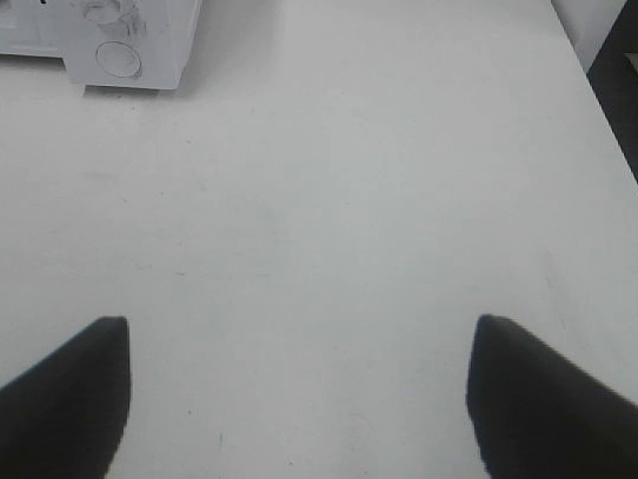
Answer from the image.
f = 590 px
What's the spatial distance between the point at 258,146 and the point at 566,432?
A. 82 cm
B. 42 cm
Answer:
B
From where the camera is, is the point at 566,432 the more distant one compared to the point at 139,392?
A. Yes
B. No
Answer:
B
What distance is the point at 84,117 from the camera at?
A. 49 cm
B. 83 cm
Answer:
A
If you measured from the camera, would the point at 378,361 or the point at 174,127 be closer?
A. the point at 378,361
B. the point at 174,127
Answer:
A
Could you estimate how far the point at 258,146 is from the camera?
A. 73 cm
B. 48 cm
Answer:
B
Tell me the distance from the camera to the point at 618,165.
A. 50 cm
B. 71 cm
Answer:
A
